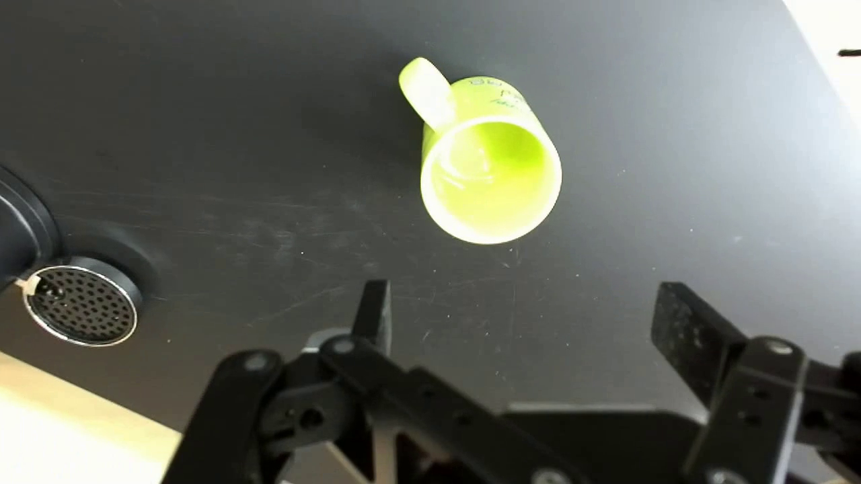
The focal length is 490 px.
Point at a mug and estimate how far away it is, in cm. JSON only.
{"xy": [492, 167], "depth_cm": 38.4}
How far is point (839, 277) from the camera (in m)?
0.458
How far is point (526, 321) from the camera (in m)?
0.489
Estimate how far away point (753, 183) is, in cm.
40.6
